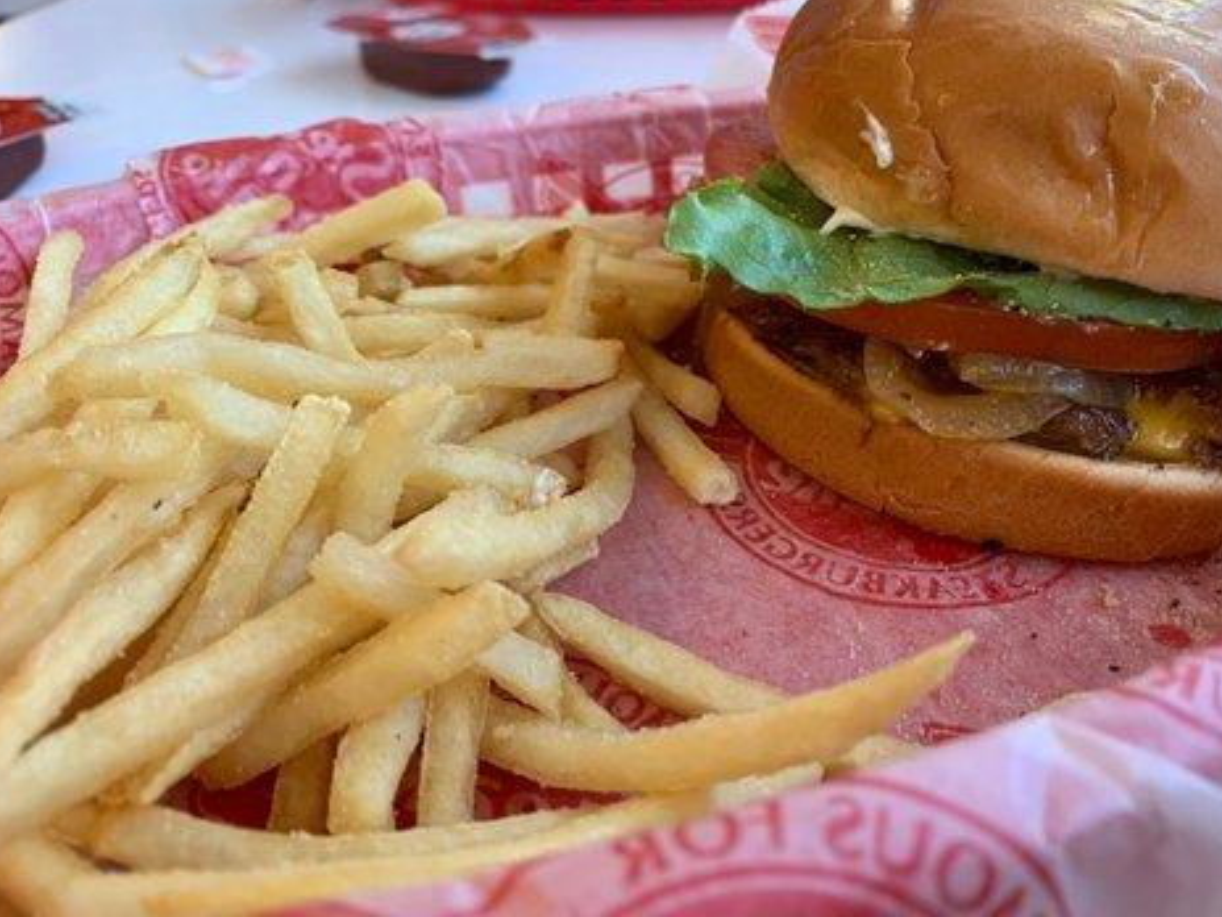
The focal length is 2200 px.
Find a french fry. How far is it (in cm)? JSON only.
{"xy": [720, 733], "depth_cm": 33.6}
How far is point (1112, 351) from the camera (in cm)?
41.0
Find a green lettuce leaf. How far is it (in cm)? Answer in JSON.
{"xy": [930, 270], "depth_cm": 41.6}
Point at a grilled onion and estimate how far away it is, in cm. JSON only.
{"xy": [952, 407], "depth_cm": 42.3}
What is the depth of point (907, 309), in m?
0.416
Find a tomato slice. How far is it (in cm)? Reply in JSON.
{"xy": [1028, 335], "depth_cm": 41.1}
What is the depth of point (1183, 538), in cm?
42.8
